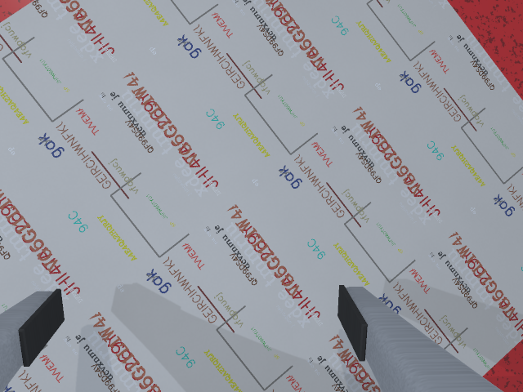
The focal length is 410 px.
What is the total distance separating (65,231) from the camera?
13.8cm

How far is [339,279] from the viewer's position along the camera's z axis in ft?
0.501

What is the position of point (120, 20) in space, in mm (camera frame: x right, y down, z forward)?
(-51, -63, 145)

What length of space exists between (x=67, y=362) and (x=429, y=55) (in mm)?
174

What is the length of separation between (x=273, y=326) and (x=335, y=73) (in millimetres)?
97

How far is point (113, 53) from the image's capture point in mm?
144

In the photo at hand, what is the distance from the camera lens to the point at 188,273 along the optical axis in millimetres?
144

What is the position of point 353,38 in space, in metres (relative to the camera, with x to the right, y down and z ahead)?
(0.035, -0.060, 0.159)

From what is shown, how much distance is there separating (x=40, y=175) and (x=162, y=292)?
0.059 m

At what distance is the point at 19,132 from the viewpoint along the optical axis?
5.39 inches

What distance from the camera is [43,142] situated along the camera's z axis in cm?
13.8

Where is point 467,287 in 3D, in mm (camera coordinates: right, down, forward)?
(78, 35, 161)

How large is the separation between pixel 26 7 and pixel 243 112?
0.279 feet

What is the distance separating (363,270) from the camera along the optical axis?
0.506 ft

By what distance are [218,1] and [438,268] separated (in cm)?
13.0

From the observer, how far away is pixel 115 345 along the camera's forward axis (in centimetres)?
13.9

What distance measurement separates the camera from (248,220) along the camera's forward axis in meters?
0.148

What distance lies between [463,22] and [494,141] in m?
0.048
